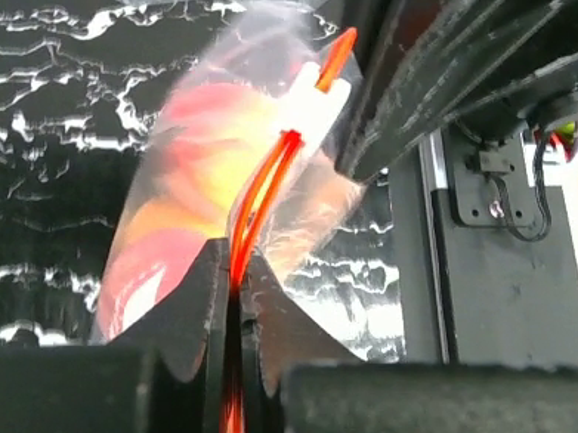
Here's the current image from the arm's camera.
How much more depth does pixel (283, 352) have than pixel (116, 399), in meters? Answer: 0.041
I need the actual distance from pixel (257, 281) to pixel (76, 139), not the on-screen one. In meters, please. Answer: 0.340
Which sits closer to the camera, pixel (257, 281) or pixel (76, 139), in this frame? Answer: pixel (257, 281)
